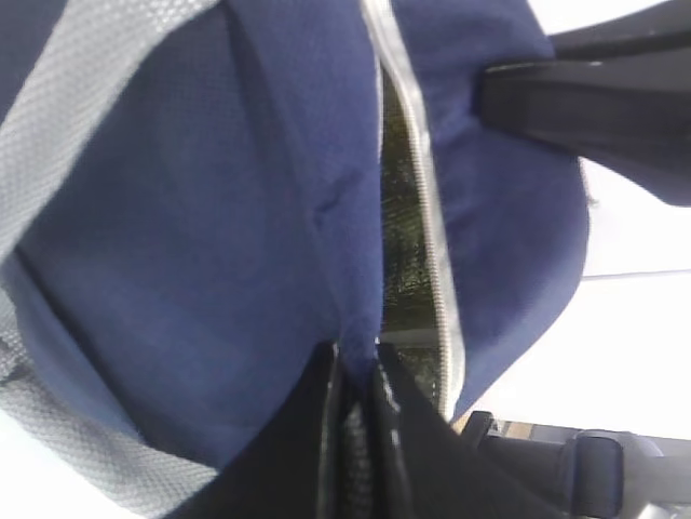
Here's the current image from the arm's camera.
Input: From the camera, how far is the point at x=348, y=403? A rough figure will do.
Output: Roughly 97mm.
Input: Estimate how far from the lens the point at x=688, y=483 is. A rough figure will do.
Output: Roughly 528mm.
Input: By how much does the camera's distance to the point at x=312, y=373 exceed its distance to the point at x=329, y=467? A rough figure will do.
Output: Roughly 26mm.
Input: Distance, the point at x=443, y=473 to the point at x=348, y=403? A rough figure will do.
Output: Roughly 29mm.
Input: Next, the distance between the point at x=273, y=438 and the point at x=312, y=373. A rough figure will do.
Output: Roughly 22mm.
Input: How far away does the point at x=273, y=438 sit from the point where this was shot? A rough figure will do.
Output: Roughly 79mm.
